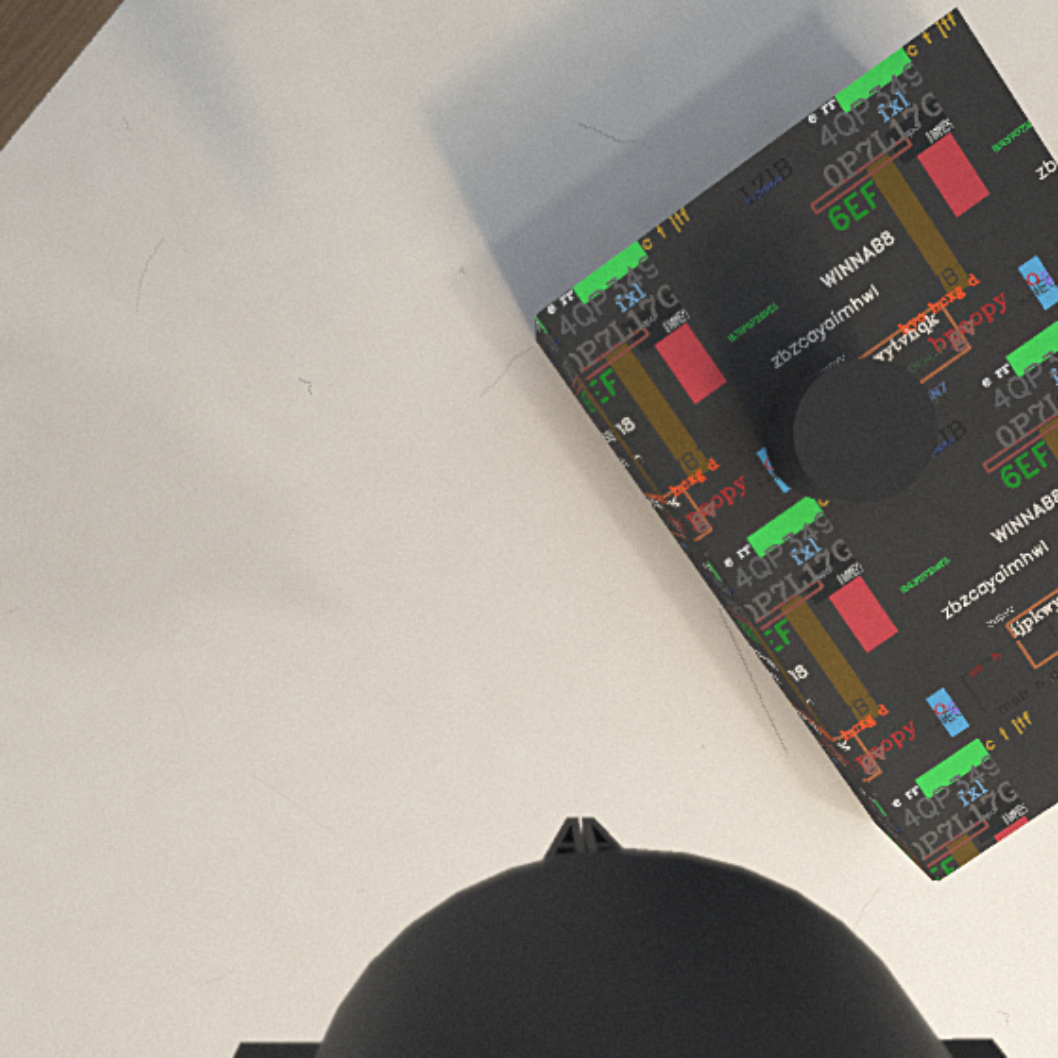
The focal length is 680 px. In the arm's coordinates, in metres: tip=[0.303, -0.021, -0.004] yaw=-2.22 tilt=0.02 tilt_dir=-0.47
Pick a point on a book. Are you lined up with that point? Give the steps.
Book: at (928, 571)
Where the gripper would land: (562, 703)
Offset right in the picture ~ 0.099 m
Offset up in the picture ~ 0.049 m
Picture right, in the arm's axes = (cos(yaw), sin(yaw)) = (cos(-2.22), sin(-2.22)) = (-0.605, -0.797)
Picture up, in the arm's axes = (-sin(yaw), cos(yaw)) = (0.797, -0.605)
Move = offset right * picture right + offset up * picture up = 0.099 * (-0.605, -0.797) + 0.049 * (0.797, -0.605) = (-0.021, -0.109) m
Goal = tip + move = (0.303, -0.021) + (-0.021, -0.109) = (0.282, -0.130) m
Distance to move = sqrt((-0.021)**2 + (-0.109)**2) = 0.111 m
Lined up (within 0.02 m)? 0.111 >= 0.02, so no
